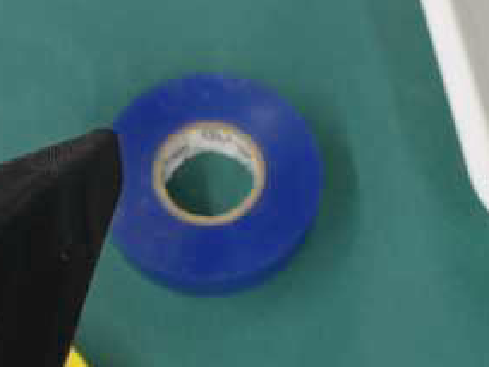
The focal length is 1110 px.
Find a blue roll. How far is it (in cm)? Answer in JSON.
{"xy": [182, 119], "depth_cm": 37.9}
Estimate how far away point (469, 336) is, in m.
0.369
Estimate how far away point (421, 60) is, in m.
0.413
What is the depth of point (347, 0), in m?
0.423
